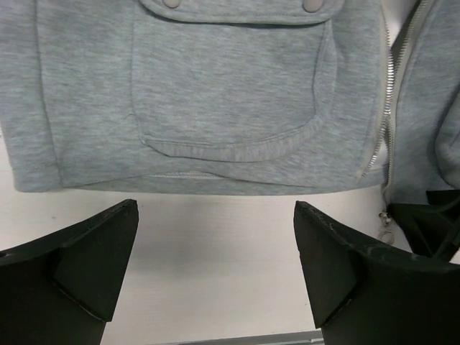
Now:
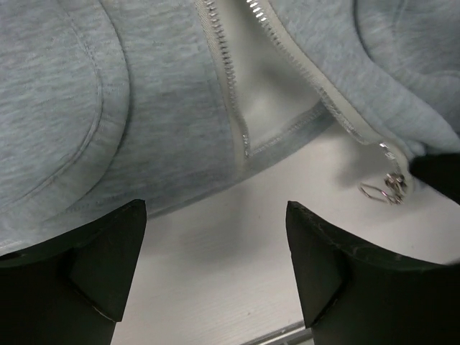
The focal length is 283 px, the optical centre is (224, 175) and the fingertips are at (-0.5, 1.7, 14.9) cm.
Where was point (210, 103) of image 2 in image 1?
[364, 132]
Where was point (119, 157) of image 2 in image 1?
[305, 144]
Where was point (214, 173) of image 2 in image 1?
[342, 176]
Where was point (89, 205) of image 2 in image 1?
[280, 163]
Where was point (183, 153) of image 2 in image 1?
[335, 155]
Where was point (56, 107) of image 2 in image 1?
[286, 103]
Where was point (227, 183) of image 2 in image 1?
[345, 186]
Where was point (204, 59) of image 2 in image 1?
[373, 107]
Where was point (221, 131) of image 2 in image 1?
[361, 150]
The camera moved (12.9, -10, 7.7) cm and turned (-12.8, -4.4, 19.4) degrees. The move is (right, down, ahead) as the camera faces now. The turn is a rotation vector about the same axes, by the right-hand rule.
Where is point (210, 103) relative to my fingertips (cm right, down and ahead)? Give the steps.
In image 1: (364, 132)
Lens distortion: small
Corrected for the turn = (364, 132) rotated by (12.8, 4.4, -19.4) degrees = (368, 6)
Disparity in x = 368 − 210 = 158 px
Pixels from centre = 368 − 224 = 144 px
Depth = (focal length × move right − pixels from centre × move ahead) ÷ disparity = (283 × 12.9 − 144 × 7.7) ÷ 158 = (3650.7 − 1108.8) ÷ 158 = 2541.9 ÷ 158 = 16.1 cm
Right of the camera = (x − centre x) × depth ÷ focal length = (210 − 224) × 16.1 ÷ 283 = -0.8 cm
Down from the camera = (y − centre y) × depth ÷ focal length = (103 − 175) × 16.1 ÷ 283 = -4.1 cm
Offset = (right, down, depth) − fingertips = (-0.8, -4.1, 16.1) − (-0.5, 1.7, 14.9) = (-0.3, -5.8, 1.2) cm
If I closed now, would that point be between the fingertips? no
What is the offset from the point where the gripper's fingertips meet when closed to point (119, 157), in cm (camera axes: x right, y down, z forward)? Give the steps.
In image 1: (305, 144)
Lens distortion: small
Corrected for the turn = (305, 144) rotated by (12.8, 4.4, -19.4) degrees = (307, 45)
Disparity in x = 307 − 119 = 188 px
Pixels from centre = 307 − 224 = 83 px
Depth = (focal length × move right − pixels from centre × move ahead) ÷ disparity = (283 × 12.9 − 83 × 7.7) ÷ 188 = (3650.7 − 639.1) ÷ 188 = 3011.6 ÷ 188 = 16.0 cm
Right of the camera = (x − centre x) × depth ÷ focal length = (119 − 224) × 16.0 ÷ 283 = -5.9 cm
Down from the camera = (y − centre y) × depth ÷ focal length = (157 − 175) × 16.0 ÷ 283 = -1.0 cm
Offset = (right, down, depth) − fingertips = (-5.9, -1.0, 16.0) − (-0.5, 1.7, 14.9) = (-5.4, -2.7, 1.1) cm
If I closed now, would that point be between the fingertips? no
